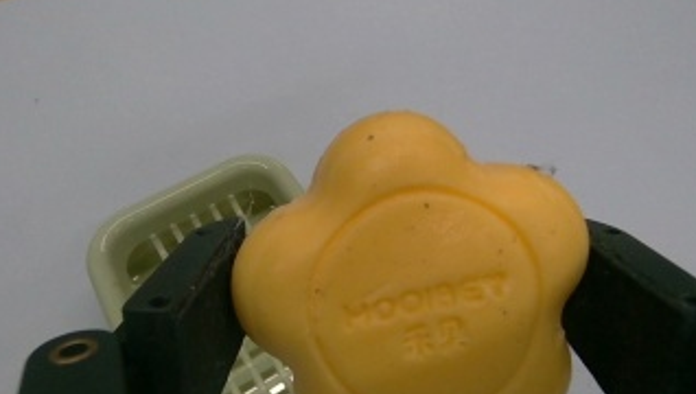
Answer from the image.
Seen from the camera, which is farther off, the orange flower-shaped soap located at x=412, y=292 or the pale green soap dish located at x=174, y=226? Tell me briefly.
The pale green soap dish is farther.

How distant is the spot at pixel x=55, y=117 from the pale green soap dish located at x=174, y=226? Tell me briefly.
approx 4.4 in

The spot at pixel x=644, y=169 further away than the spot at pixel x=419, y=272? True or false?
true

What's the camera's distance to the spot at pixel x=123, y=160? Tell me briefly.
Maybe 9.2 in.

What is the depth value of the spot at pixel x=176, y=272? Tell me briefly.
That's 3.0 in.

